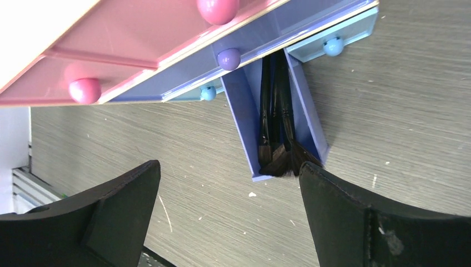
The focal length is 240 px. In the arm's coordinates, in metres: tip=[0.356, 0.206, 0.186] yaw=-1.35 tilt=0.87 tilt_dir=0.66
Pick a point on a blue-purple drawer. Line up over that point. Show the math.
Blue-purple drawer: pixel (241, 80)
Where the gripper would land: (281, 142)
Offset right in the image ≈ -0.052 m
Offset up in the image ≈ 0.069 m
Image right, in the arm's axes = (cos(yaw), sin(yaw)) = (cos(-1.35), sin(-1.35)) = (0.219, -0.976)
Image up, in the arm's axes = (-sin(yaw), cos(yaw)) = (0.976, 0.219)
Move = offset right * image right + offset up * image up = -0.052 * (0.219, -0.976) + 0.069 * (0.976, 0.219) = (0.056, 0.066) m
Goal = tip + move = (0.356, 0.206) + (0.056, 0.066) = (0.412, 0.272) m
Distance to move = sqrt(0.056^2 + 0.066^2) = 0.087 m
Lined up before the move (within 0.02 m)? 0.087 >= 0.02, so no
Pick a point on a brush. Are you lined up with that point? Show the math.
Brush: pixel (265, 86)
Where the gripper would land: (281, 142)
Offset right in the image ≈ -0.020 m
Offset up in the image ≈ 0.060 m
Image right, in the arm's axes = (cos(yaw), sin(yaw)) = (cos(-1.35), sin(-1.35)) = (0.219, -0.976)
Image up, in the arm's axes = (-sin(yaw), cos(yaw)) = (0.976, 0.219)
Move = offset right * image right + offset up * image up = -0.020 * (0.219, -0.976) + 0.060 * (0.976, 0.219) = (0.054, 0.033) m
Goal = tip + move = (0.356, 0.206) + (0.054, 0.033) = (0.410, 0.239) m
Distance to move = sqrt(0.054^2 + 0.033^2) = 0.063 m
Lined up (within 0.02 m)? 0.063 >= 0.02, so no
